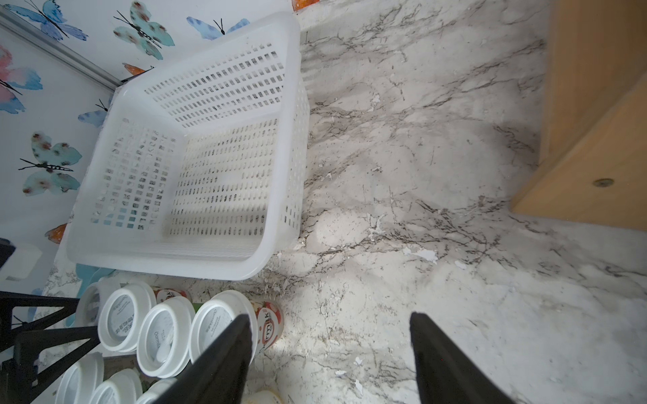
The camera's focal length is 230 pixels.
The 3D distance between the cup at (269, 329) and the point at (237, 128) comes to 11.5 in.
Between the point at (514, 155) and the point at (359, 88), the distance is 7.6 in.
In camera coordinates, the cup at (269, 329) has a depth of 9.4 in.
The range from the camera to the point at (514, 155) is 8.5 in.
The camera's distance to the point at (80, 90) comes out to 24.3 in.
